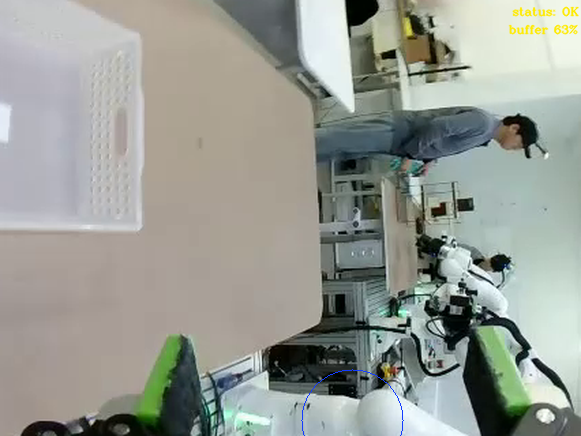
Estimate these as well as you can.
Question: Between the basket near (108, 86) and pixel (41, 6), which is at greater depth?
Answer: The basket near (108, 86)

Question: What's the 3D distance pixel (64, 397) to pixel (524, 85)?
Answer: 4.36 metres

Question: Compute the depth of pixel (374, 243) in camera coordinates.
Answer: 2.86 metres

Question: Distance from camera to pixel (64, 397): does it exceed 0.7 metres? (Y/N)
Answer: N

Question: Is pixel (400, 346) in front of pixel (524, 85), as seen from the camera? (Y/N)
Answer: Y

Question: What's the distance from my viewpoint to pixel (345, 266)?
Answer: 2.94 metres

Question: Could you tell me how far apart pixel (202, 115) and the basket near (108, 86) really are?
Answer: 0.25 metres

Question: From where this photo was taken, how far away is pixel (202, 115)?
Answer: 0.73 metres

